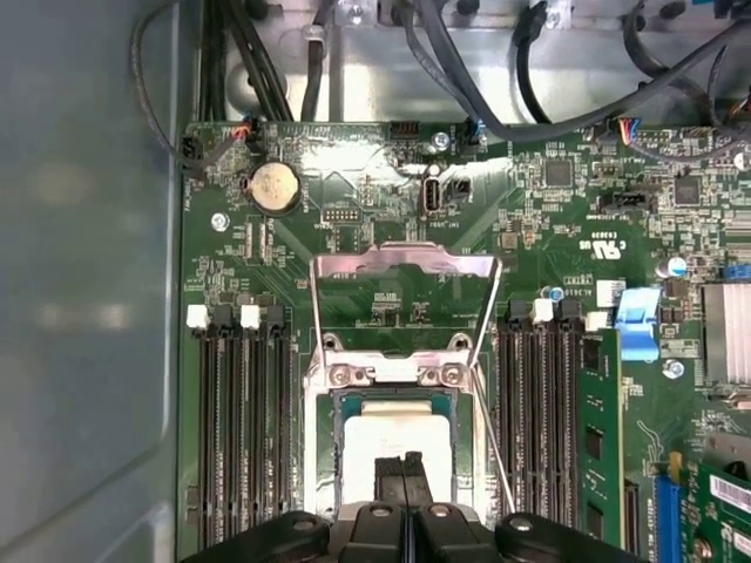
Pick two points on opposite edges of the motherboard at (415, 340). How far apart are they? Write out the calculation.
Physical size ≈ 23.2 cm
Edge pixels: (181, 339), (742, 343)
Size in the image = √((742 - 181)² + (343 - 339)²) = 561 px
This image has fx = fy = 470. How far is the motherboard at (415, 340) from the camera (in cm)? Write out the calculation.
Distance from the camera = focal length × physical size / size in the image = 470 × 23.2 / 561 = 19.4 cm
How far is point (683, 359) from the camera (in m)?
0.200
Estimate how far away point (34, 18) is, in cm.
11.2
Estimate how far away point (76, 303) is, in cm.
12.8
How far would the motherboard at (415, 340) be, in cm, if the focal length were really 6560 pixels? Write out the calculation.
Distance from the camera = focal length × physical size / size in the image = 6560 × 23.2 / 561 = 271.3 cm
